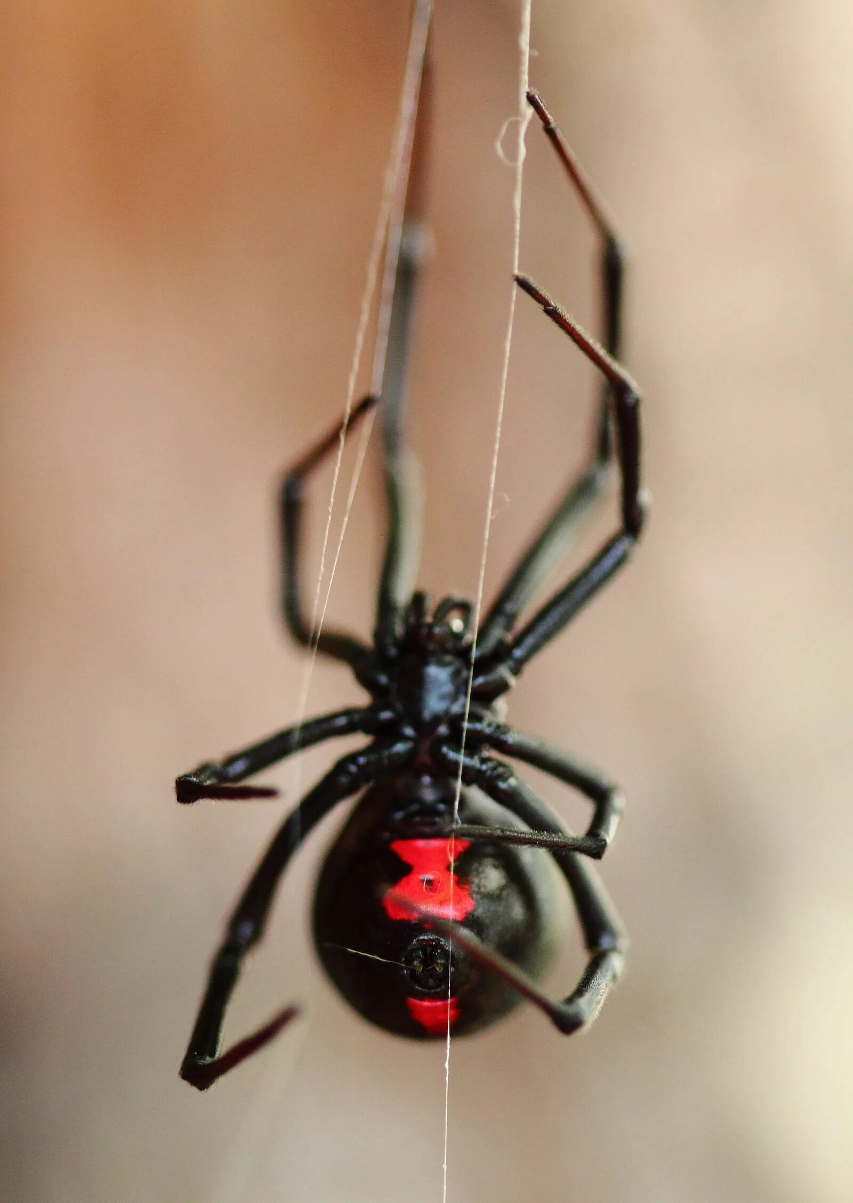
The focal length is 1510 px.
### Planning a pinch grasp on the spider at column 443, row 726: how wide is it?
roughly 1 centimetre

